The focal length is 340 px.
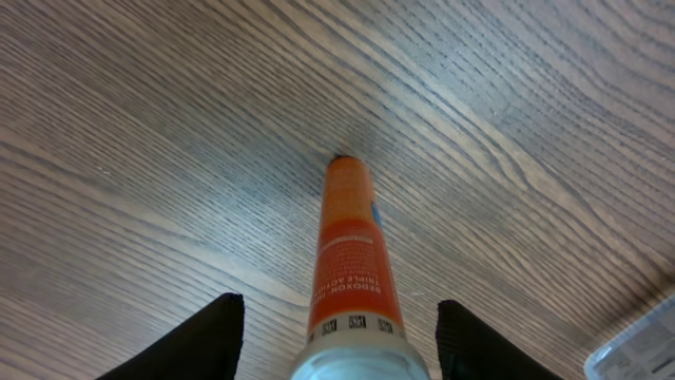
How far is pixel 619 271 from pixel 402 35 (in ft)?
0.69

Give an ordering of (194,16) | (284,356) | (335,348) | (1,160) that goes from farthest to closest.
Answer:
(284,356) → (1,160) → (194,16) → (335,348)

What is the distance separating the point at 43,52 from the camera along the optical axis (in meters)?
0.17

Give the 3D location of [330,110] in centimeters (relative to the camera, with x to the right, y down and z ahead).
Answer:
(-0.5, -4.4, 18.6)

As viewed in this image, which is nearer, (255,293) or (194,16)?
(194,16)

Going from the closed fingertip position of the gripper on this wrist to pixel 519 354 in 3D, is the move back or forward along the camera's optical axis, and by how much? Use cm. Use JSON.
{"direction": "back", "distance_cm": 3.2}

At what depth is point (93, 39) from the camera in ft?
0.57

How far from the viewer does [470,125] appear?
188mm

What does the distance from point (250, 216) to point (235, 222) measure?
0.01m

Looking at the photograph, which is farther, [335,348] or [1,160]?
[1,160]

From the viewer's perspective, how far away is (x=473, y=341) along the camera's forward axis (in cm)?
7.5

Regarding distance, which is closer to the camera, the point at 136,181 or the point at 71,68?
the point at 71,68

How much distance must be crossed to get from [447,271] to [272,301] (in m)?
0.12

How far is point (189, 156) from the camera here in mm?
197

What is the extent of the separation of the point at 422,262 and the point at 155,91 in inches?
7.40

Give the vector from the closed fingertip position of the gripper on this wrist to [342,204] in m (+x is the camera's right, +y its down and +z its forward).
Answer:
(0.002, -0.028, 0.051)

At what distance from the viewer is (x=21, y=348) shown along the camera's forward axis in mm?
261

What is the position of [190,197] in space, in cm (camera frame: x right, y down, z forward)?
(-9.1, 0.4, 20.8)

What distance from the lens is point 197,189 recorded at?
20.5 cm

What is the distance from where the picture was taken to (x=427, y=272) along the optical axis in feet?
0.75

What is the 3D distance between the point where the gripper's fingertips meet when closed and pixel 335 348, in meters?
0.02

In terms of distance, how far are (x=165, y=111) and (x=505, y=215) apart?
20.8 centimetres

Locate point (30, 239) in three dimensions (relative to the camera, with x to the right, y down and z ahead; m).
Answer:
(-0.202, 0.031, 0.221)

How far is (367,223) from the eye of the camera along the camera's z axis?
0.13 m

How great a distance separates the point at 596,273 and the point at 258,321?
0.23 meters

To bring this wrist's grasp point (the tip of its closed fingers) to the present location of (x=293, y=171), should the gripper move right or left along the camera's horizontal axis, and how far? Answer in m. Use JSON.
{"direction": "left", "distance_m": 0.026}

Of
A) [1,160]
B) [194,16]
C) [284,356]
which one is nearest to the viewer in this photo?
[194,16]
